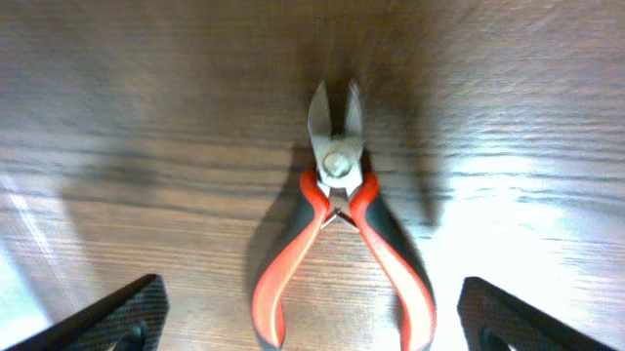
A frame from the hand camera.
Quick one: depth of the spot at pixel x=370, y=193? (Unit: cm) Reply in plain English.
From the viewpoint of this photo, the spot at pixel x=370, y=193 is 9.5 centimetres away.
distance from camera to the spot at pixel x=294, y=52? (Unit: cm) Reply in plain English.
The spot at pixel x=294, y=52 sits 8.8 centimetres from the camera.
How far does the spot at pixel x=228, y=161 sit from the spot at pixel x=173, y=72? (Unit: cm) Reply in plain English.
The distance from the spot at pixel x=173, y=72 to the spot at pixel x=228, y=161 is 3.2 centimetres.
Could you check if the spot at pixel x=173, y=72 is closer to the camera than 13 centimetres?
Yep.
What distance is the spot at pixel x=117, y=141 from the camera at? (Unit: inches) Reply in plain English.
The spot at pixel x=117, y=141 has a depth from the camera of 4.3 inches.
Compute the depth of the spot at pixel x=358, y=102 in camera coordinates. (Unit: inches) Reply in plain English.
The spot at pixel x=358, y=102 is at a depth of 3.6 inches.
